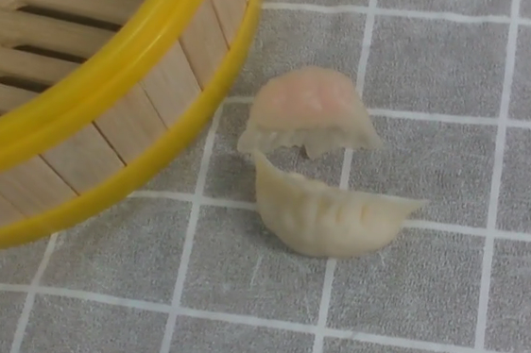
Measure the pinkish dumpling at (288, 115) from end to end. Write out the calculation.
Real size ≈ 3.9 cm
Edge pixels: (248, 122), (362, 104)
Size in the image = sqrt((362 - 248)^2 + (122 - 104)^2) = 115 px
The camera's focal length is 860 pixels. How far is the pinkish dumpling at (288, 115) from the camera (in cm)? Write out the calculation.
Depth = focal length * real size / size in the image = 860 * 3.9 / 115 = 29.2 cm
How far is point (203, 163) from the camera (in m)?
0.300
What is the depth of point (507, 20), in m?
0.299
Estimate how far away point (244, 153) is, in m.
0.298
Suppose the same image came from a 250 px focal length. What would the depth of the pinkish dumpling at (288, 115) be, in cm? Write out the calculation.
Depth = focal length * real size / size in the image = 250 * 3.9 / 115 = 8.5 cm
